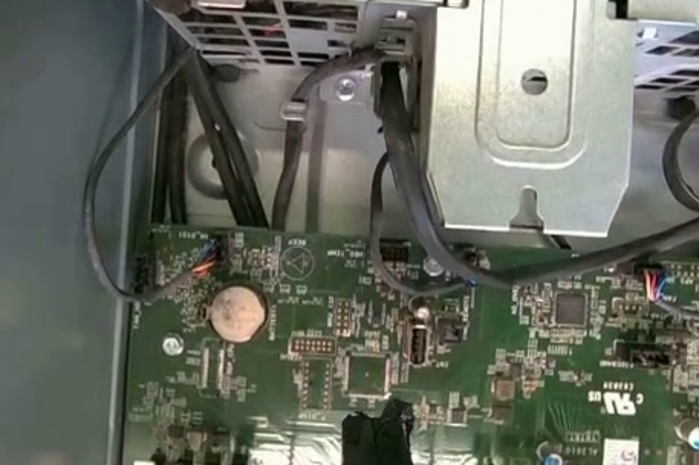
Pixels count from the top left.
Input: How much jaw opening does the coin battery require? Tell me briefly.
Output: Edge to edge, the coin battery spans 2.1 cm.
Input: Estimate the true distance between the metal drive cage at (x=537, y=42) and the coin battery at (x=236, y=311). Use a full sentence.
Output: Going straight from the metal drive cage to the coin battery covers 13.8 cm.
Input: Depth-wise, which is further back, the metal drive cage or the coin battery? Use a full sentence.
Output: Of the two, the metal drive cage and the coin battery, the farther is the coin battery.
